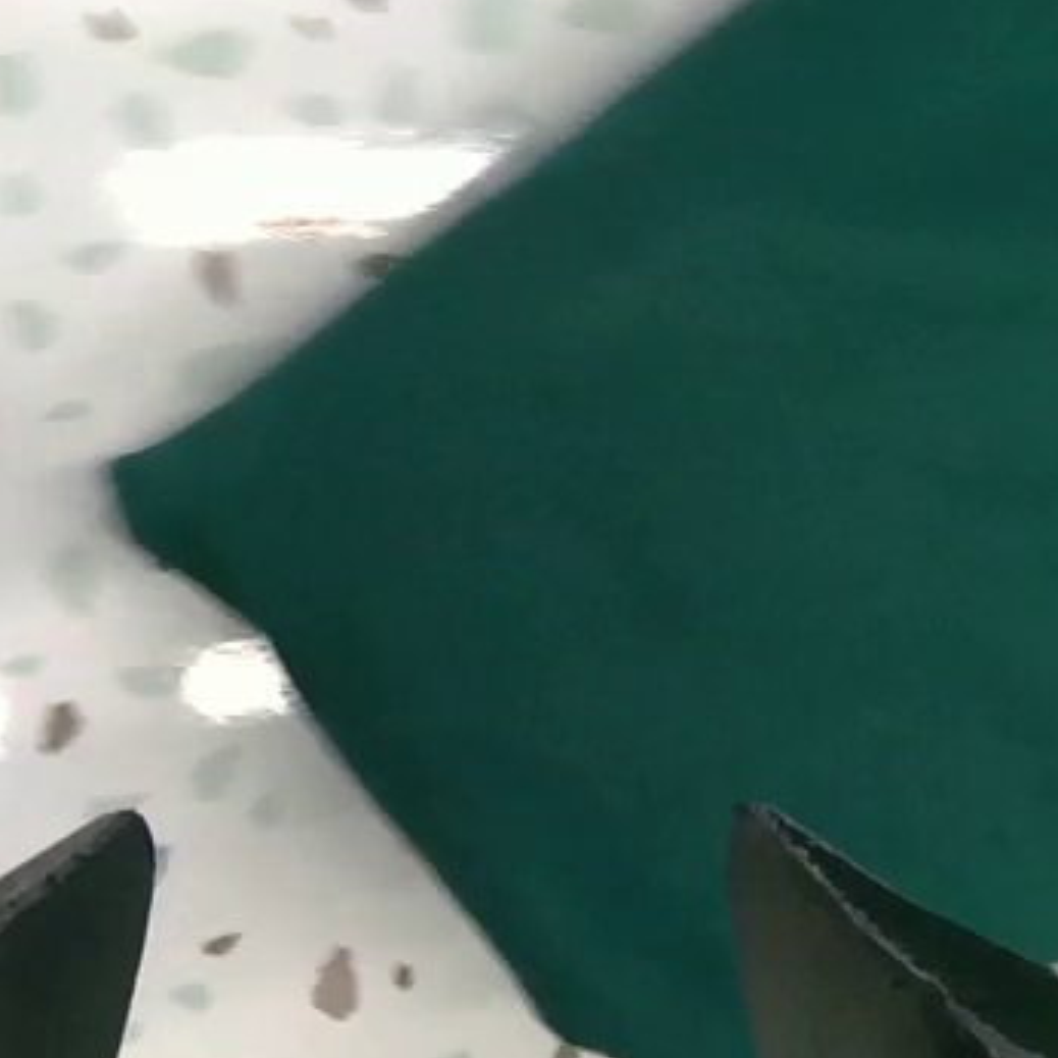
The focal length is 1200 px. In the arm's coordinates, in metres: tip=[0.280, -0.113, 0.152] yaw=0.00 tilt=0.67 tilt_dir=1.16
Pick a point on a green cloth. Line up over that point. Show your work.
Green cloth: at (918, 441)
Going straight down, the gripper lands at: (322, 656)
Gap right in the image ≈ 0.126 m
Gap up in the image ≈ 0.038 m
Image right, in the arm's axes = (cos(yaw), sin(yaw)) = (cos(0.00), sin(0.00)) = (1.000, 0.000)
Image up, in the arm's axes = (-sin(yaw), cos(yaw)) = (0.000, 1.000)
Move = gap right * image right + gap up * image up = 0.126 * (1.000, 0.000) + 0.038 * (0.000, 1.000) = (0.126, 0.038) m
Goal = tip + move = (0.280, -0.113) + (0.126, 0.038) = (0.406, -0.075) m
Length of the move = sqrt(0.126^2 + 0.038^2) = 0.132 m
Lined up before the move (within 0.02 m)? 0.132 >= 0.02, so no
